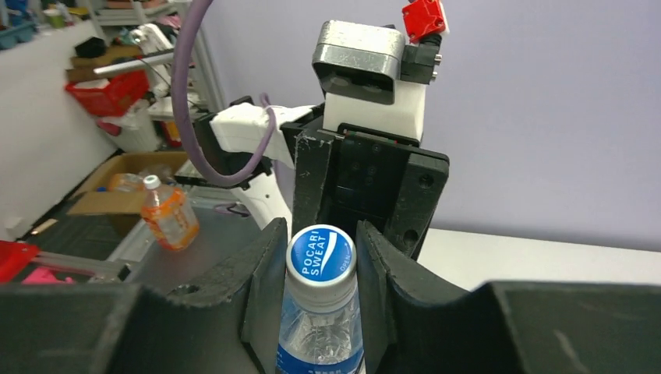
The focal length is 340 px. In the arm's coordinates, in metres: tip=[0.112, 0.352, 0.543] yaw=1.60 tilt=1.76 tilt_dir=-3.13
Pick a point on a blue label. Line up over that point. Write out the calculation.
Blue label: at (322, 247)
Going straight down, the gripper lands: below the picture
Error right in the picture ~ 0.001 m
Error up in the picture ~ -0.011 m, ignoring height (the point only appears above the landing spot because of the viewpoint)
Picture right, in the arm's axes = (cos(yaw), sin(yaw)) = (cos(1.60), sin(1.60)) = (-0.029, 1.000)
Picture up, in the arm's axes = (-sin(yaw), cos(yaw)) = (-1.000, -0.029)
Move = error right * picture right + error up * picture up = 0.001 * (-0.029, 1.000) + (-0.011) * (-1.000, -0.029) = (0.011, 0.001) m
Target = tip + move = (0.112, 0.352) + (0.011, 0.001) = (0.123, 0.353) m
Distance to move = sqrt(0.011**2 + 0.001**2) = 0.011 m
Lined up before moving (within 0.02 m)? 0.011 < 0.02, so yes
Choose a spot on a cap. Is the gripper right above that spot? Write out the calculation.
Cap: at (322, 284)
Going straight down, the gripper lands: below the picture
Error right in the picture ~ 0.001 m
Error up in the picture ~ -0.027 m, ignoring height (the point only appears above the landing spot because of the viewpoint)
Picture right, in the arm's axes = (cos(yaw), sin(yaw)) = (cos(1.60), sin(1.60)) = (-0.029, 1.000)
Picture up, in the arm's axes = (-sin(yaw), cos(yaw)) = (-1.000, -0.029)
Move = error right * picture right + error up * picture up = 0.001 * (-0.029, 1.000) + (-0.027) * (-1.000, -0.029) = (0.027, 0.002) m
Target = tip + move = (0.112, 0.352) + (0.027, 0.002) = (0.139, 0.354) m
Distance to move = sqrt(0.027**2 + 0.002**2) = 0.027 m
Lined up (within 0.02 m)? 0.027 >= 0.02, so no
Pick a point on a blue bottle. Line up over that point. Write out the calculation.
Blue bottle: at (319, 348)
Going straight down, the gripper lands: below the picture
Error right in the picture ~ -0.003 m
Error up in the picture ~ -0.031 m, ignoring height (the point only appears above the landing spot because of the viewpoint)
Picture right, in the arm's axes = (cos(yaw), sin(yaw)) = (cos(1.60), sin(1.60)) = (-0.029, 1.000)
Picture up, in the arm's axes = (-sin(yaw), cos(yaw)) = (-1.000, -0.029)
Move = error right * picture right + error up * picture up = -0.003 * (-0.029, 1.000) + (-0.031) * (-1.000, -0.029) = (0.031, -0.002) m
Target = tip + move = (0.112, 0.352) + (0.031, -0.002) = (0.143, 0.350) m
Distance to move = sqrt(0.031**2 + (-0.002)**2) = 0.031 m
Lined up before moving (within 0.02 m)? 0.031 >= 0.02, so no
